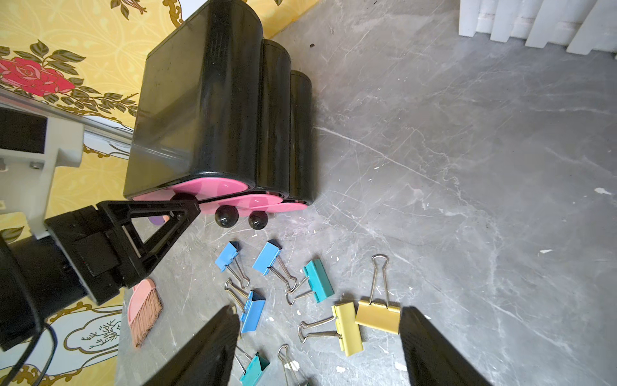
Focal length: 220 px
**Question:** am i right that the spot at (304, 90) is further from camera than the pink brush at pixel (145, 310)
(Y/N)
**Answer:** N.

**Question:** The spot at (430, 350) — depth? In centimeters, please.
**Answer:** Depth: 7.0 centimeters.

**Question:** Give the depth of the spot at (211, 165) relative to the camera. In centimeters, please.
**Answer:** Depth: 20.4 centimeters.

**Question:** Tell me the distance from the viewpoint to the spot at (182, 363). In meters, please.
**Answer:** Roughly 0.063 meters.

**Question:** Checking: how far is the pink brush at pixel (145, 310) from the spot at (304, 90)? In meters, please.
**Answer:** Looks like 0.585 meters.

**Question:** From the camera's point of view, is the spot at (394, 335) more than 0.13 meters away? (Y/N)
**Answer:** Y.

